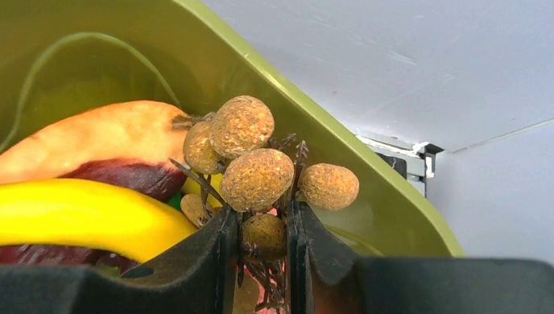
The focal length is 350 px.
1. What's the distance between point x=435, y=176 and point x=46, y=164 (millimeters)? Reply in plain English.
Measured point to point, point x=435, y=176 and point x=46, y=164 are 398 mm apart.
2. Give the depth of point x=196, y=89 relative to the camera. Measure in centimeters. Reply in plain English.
Point x=196, y=89 is at a depth of 19.9 cm.
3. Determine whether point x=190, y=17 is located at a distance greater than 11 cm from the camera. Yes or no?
Yes.
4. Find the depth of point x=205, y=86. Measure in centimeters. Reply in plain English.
The z-distance from the camera to point x=205, y=86 is 19.1 cm.
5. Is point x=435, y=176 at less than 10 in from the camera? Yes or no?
No.
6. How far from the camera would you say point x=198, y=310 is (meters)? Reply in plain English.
From the viewpoint of this photo, point x=198, y=310 is 0.067 m away.
